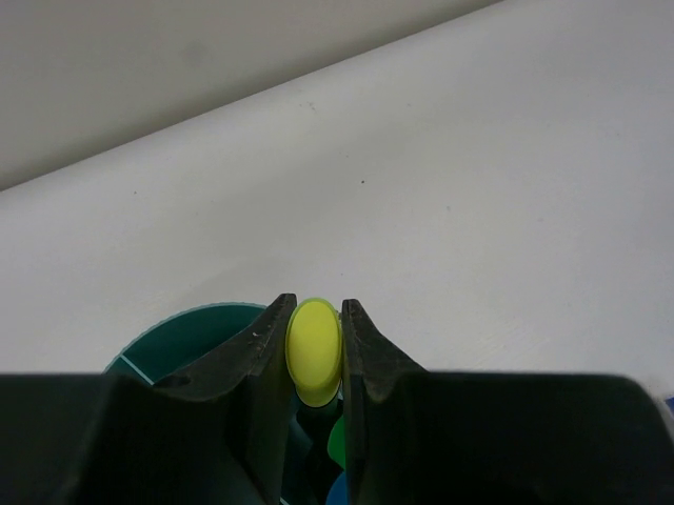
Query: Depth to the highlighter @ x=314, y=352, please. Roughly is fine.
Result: roughly 11 cm
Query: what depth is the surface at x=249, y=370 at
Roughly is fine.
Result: roughly 8 cm
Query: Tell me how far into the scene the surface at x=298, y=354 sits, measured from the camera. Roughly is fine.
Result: roughly 11 cm
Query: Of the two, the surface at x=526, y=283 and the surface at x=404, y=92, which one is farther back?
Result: the surface at x=404, y=92
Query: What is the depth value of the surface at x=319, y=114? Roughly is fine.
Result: roughly 42 cm
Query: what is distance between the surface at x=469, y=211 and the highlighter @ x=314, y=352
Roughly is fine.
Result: roughly 30 cm
